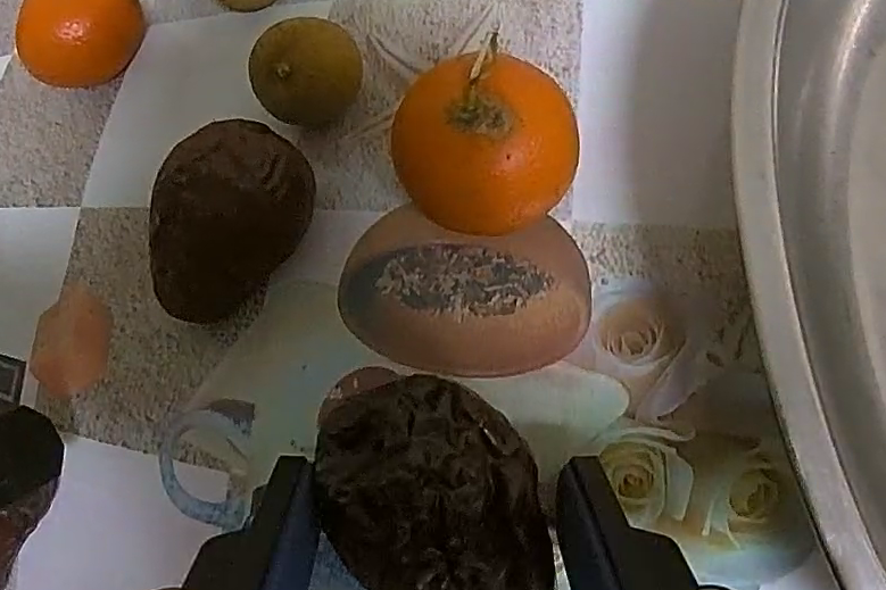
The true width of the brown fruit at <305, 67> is 2.6 centimeters.
